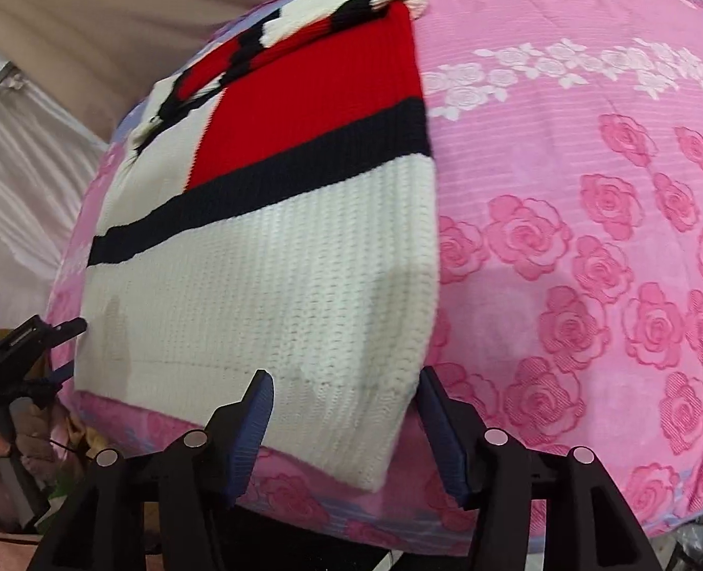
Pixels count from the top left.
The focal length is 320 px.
Distance from camera to the rose bedspread at 597,262: does it exceed 20 cm? Return a boolean. -> False
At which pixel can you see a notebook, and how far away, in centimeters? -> There isn't a notebook in this view.
